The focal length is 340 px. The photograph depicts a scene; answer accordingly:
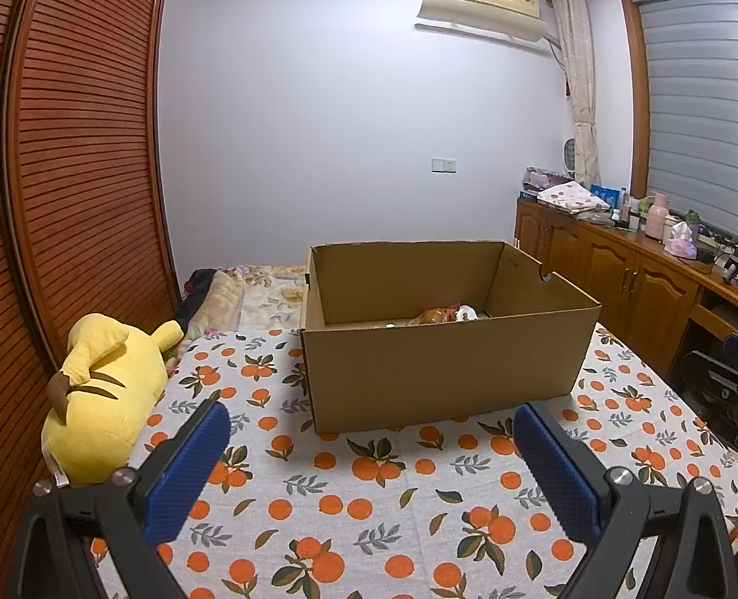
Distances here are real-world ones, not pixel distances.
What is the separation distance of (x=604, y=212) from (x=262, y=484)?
2053 millimetres

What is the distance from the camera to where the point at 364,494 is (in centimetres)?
25.2

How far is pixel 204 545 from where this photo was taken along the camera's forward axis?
0.19 meters

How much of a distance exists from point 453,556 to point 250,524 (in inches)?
6.29

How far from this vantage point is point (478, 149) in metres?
2.05

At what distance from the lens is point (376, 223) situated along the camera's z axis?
219.5cm

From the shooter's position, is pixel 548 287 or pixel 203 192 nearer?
pixel 548 287

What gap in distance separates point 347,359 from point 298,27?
219.0cm

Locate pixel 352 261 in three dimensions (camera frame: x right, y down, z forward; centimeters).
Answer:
(-2.3, -5.4, 48.3)

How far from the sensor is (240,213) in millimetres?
2029

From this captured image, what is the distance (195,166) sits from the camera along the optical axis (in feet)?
6.06

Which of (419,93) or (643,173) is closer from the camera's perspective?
(643,173)

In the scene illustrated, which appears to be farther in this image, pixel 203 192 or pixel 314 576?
pixel 203 192

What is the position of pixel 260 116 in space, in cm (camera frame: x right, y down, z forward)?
(-66.3, -111.8, 178.6)

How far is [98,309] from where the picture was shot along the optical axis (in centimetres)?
69.1

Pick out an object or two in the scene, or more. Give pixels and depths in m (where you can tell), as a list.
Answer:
- yellow plush toy (99, 397): 0.392 m
- open cardboard box (448, 375): 0.299 m
- louvred wooden wardrobe (71, 159)
- orange-fruit patterned cloth (354, 524): 0.224 m

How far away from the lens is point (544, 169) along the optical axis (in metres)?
2.09

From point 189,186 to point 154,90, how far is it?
108.4cm
